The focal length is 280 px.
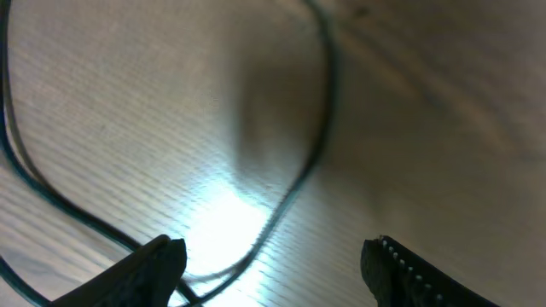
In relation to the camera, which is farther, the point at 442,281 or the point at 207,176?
the point at 207,176

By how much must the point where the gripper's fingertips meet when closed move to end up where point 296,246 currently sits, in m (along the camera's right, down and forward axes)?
(0.013, 0.018, 0.062)

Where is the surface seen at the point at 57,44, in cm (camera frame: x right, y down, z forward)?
(-11.6, -5.8, 14.6)

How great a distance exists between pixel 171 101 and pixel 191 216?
6.4cm

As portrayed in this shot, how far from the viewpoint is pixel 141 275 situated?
0.237ft

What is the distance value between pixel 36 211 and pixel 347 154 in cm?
18.3

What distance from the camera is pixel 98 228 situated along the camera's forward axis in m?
0.161

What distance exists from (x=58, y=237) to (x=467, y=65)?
246mm

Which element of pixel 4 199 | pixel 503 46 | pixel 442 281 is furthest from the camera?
pixel 4 199

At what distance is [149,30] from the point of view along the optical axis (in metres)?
0.143

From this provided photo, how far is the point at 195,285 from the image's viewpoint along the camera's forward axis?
0.164 metres

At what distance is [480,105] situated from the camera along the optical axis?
0.142m

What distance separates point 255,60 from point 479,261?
166 millimetres

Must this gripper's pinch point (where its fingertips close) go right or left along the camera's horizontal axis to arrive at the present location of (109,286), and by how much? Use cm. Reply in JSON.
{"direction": "left", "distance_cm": 3.6}

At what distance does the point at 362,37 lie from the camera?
5.47 inches

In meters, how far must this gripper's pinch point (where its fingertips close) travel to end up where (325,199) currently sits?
0.065

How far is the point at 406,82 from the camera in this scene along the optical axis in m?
0.141

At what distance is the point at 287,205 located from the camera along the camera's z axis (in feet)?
0.504

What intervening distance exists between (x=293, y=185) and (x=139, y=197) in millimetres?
88

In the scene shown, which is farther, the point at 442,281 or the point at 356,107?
the point at 356,107

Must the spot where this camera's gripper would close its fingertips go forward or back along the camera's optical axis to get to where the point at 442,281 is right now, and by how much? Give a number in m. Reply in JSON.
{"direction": "back", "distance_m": 0.032}

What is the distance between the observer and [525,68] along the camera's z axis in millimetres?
138

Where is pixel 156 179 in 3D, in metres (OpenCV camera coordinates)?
(-0.066, 0.014, 0.155)

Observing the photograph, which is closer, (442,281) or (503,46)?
(442,281)

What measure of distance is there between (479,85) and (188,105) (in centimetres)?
15.1

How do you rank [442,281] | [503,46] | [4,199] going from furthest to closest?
1. [4,199]
2. [503,46]
3. [442,281]

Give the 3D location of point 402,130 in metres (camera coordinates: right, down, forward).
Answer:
(0.067, -0.012, 0.145)
